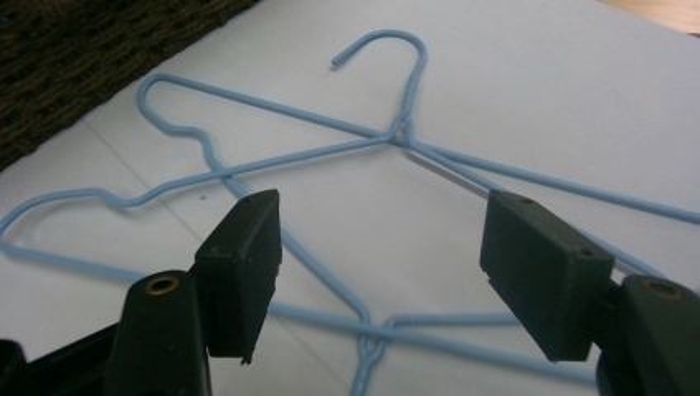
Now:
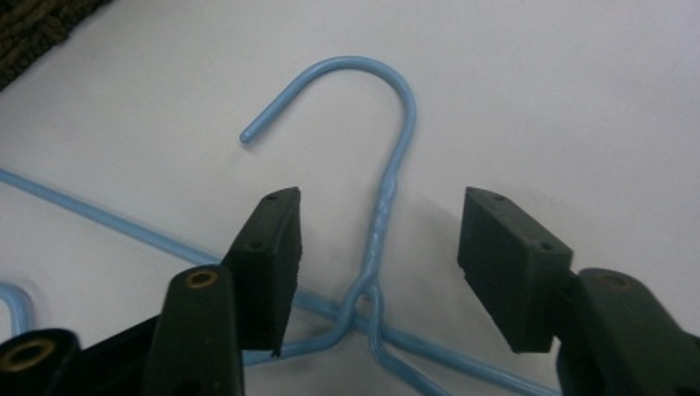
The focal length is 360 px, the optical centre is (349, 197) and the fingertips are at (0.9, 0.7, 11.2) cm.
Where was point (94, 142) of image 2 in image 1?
[242, 69]
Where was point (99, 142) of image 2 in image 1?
[245, 69]
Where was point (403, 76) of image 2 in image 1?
[419, 39]
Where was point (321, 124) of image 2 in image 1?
[375, 60]
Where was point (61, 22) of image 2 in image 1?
[227, 13]
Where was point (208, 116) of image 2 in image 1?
[310, 56]
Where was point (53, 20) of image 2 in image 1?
[224, 11]
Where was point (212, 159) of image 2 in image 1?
[312, 75]
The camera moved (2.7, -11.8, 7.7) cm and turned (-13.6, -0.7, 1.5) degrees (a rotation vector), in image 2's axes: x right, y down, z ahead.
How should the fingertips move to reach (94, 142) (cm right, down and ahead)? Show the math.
Same point in image 1: (242, 69)
Lens distortion: small
With the camera's turn undone = (242, 69) rotated by (13.6, 0.7, -1.5) degrees = (229, -34)
Parallax in y = -34 - 142 = -176 px
Pixels from centre = -34 - 197 = -231 px
Depth = (focal length * move down - pixels from centre * move ahead) / parallax = (360 * (-11.8) - (-231) * 7.7) / (-176) = (-4248 - (-1778.7)) / (-176) = -2469.3 / (-176) = 14.0 cm
Right of the camera = (x - centre x) * depth / focal length = (94 - 349) * 14.0 / 360 = -9.9 cm
Down from the camera = (y - centre y) * depth / focal length = (142 - 197) * 14.0 / 360 = -2.1 cm
Offset = (right, down, depth) - fingertips = (-9.9, -2.1, 14.0) - (0.9, 0.7, 11.2) = (-10.8, -2.8, 2.8) cm
Is that point where the fingertips would close? no
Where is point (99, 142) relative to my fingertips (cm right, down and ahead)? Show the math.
Same point in image 1: (245, 69)
Lens distortion: small
With the camera's turn undone = (245, 69) rotated by (13.6, 0.7, -1.5) degrees = (232, -34)
Parallax in y = -34 - 142 = -176 px
Pixels from centre = -34 - 197 = -231 px
Depth = (focal length * move down - pixels from centre * move ahead) / parallax = (360 * (-11.8) - (-231) * 7.7) / (-176) = (-4248 - (-1778.7)) / (-176) = -2469.3 / (-176) = 14.0 cm
Right of the camera = (x - centre x) * depth / focal length = (99 - 349) * 14.0 / 360 = -9.7 cm
Down from the camera = (y - centre y) * depth / focal length = (142 - 197) * 14.0 / 360 = -2.1 cm
Offset = (right, down, depth) - fingertips = (-9.7, -2.1, 14.0) - (0.9, 0.7, 11.2) = (-10.6, -2.8, 2.8) cm
Is that point where the fingertips would close? no
